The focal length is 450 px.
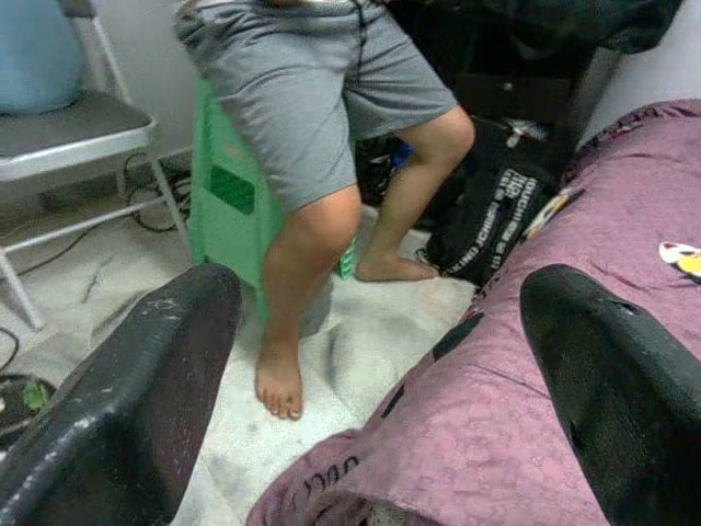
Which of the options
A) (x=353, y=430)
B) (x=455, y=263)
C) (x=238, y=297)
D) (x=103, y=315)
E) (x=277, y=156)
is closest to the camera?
(x=238, y=297)

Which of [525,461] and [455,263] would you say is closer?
[525,461]

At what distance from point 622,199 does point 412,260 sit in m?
0.568

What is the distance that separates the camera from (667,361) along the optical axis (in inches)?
2.49

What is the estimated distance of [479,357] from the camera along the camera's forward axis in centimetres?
53.0

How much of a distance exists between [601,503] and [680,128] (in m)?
1.275

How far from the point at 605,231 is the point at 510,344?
360 mm

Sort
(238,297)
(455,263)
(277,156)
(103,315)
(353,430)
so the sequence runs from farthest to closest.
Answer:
(455,263) → (103,315) → (353,430) → (277,156) → (238,297)

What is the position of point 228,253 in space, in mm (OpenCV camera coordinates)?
(-287, -26, 1026)

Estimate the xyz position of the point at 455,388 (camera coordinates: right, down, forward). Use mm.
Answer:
(114, 138, 500)

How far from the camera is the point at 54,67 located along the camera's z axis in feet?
3.046

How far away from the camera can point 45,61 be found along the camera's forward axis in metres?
0.912

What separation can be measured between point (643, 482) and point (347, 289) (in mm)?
1156

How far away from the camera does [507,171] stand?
1.179 metres

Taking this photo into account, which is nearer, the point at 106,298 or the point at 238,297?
the point at 238,297

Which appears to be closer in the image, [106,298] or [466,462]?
[466,462]

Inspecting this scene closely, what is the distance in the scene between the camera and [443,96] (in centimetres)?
91.6

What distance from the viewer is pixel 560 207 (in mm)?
908

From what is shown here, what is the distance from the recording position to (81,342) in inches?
37.82

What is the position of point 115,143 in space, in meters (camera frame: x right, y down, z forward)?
(-0.489, -0.252, 0.911)

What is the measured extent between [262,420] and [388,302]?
0.464 m

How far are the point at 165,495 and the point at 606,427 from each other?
2.78 inches

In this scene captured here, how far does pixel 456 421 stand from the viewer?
0.458 m
